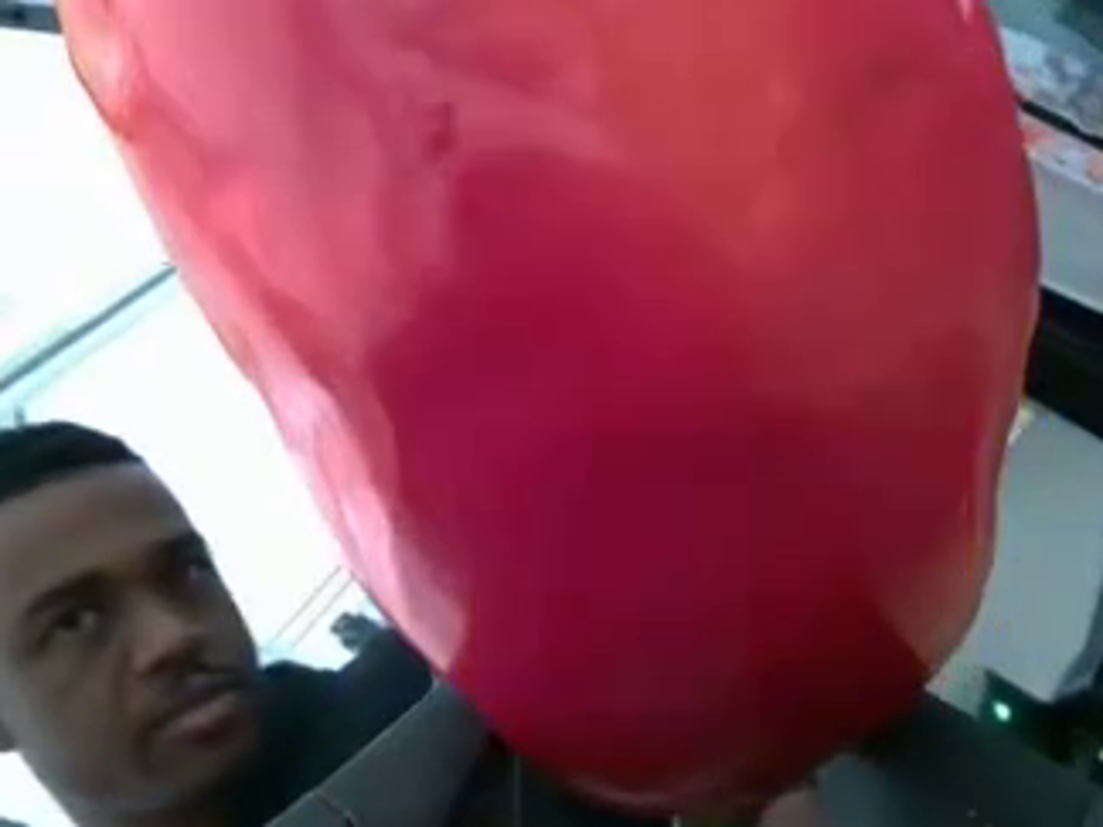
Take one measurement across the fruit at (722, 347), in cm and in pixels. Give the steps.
Real size ≈ 5.9 cm
Opposite edges: (226, 347), (1029, 347)
Size in pixels = 1029 − 226 = 803 px
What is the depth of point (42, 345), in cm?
288.7
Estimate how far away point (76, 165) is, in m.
2.95
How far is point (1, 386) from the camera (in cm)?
280.7
